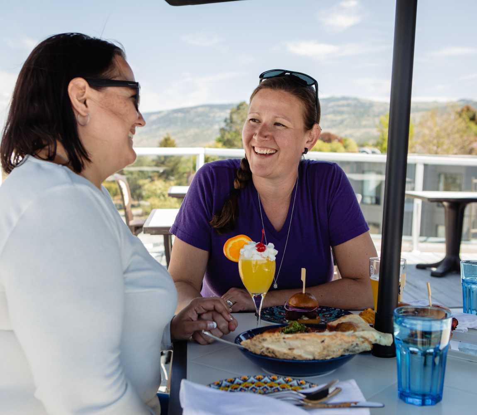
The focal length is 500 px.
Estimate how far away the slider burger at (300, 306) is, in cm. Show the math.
Endpoints: (284, 307), (318, 307)
True size ≈ 10.5 cm
Size in the image = 318 - 284 = 34 px
Distance from the camera = focal length × true size / size in the image = 500 × 10.5 / 34 = 154.4 cm
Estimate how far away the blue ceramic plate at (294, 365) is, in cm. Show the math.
Endpoints: (234, 341), (354, 355)
True size ≈ 26.8 cm
Size in the image = √((354 - 234)² + (355 - 341)²) = 121 px
Distance from the camera = focal length × true size / size in the image = 500 × 26.8 / 121 = 110.7 cm
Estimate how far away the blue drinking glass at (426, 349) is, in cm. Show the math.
Endpoints: (422, 306), (422, 405)
True size ≈ 20.3 cm
Size in the image = 405 - 306 = 99 px
Distance from the camera = focal length × true size / size in the image = 500 × 20.3 / 99 = 102.5 cm
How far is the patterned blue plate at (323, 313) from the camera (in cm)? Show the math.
Endpoints: (261, 312), (350, 313)
True size ≈ 28.0 cm
Size in the image = √((350 - 261)² + (313 - 312)²) = 89 px
Distance from the camera = focal length × true size / size in the image = 500 × 28.0 / 89 = 157.3 cm
